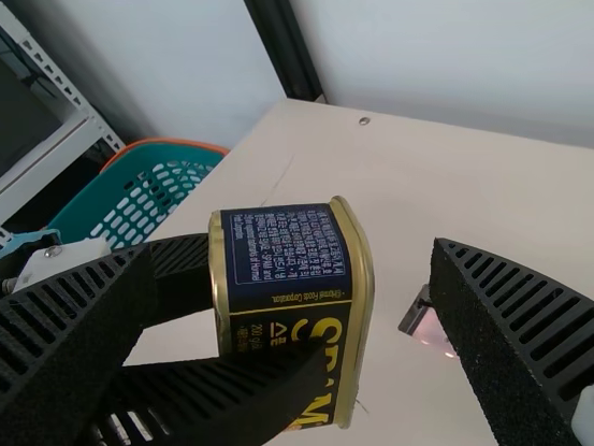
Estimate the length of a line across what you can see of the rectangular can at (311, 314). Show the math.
True size ≈ 4.9 cm
Opposite edges: (217, 324), (370, 309)
Apparent size = √((370 - 217)² + (324 - 309)²) = 154 px
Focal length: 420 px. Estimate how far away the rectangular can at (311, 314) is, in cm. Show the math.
Distance = focal length · true size / apparent size = 420 · 4.9 / 154 = 13.4 cm
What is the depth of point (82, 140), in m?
1.086
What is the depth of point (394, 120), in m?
0.540
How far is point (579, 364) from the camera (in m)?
0.071
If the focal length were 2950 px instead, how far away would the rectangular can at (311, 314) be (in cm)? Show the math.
Distance = focal length · true size / apparent size = 2950 · 4.9 / 154 = 93.9 cm
